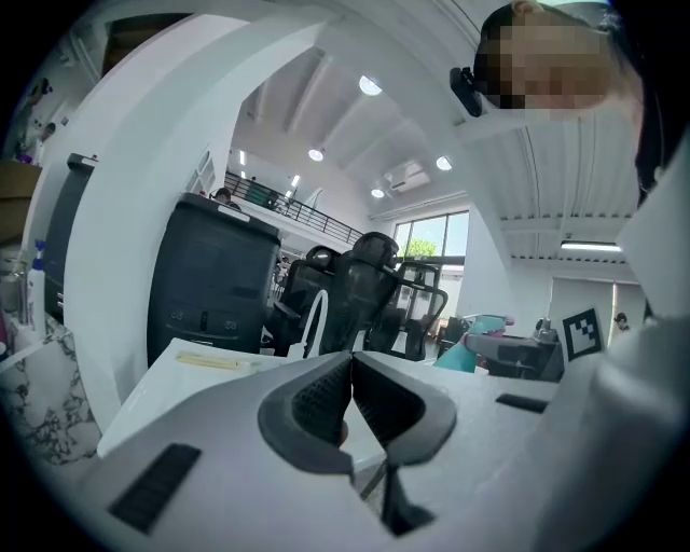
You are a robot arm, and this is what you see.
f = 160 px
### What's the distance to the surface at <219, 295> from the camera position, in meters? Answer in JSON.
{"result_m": 0.56}

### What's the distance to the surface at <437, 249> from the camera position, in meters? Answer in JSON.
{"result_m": 4.88}

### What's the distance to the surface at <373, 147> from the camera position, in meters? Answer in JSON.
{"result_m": 3.98}

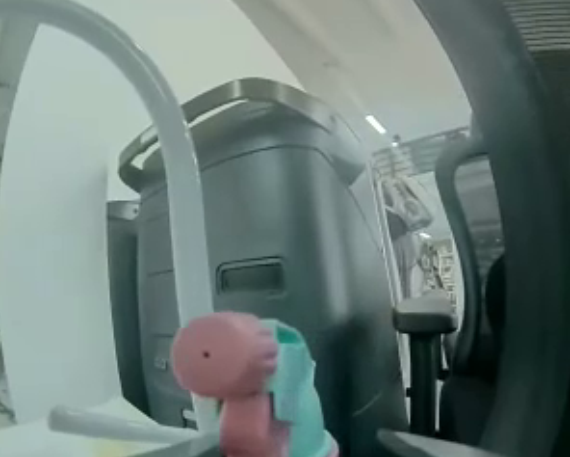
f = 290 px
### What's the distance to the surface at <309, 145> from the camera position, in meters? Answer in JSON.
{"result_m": 0.49}

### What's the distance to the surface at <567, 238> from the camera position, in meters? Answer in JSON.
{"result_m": 0.13}

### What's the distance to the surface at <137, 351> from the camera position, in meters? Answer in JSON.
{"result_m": 0.63}

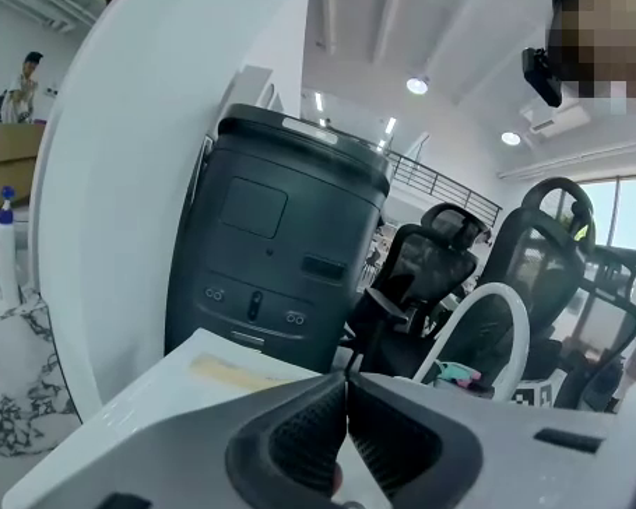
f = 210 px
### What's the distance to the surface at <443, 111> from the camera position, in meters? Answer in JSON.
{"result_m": 3.93}

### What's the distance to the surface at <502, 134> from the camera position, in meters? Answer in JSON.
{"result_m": 3.54}

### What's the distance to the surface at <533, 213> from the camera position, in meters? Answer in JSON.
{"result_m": 0.32}

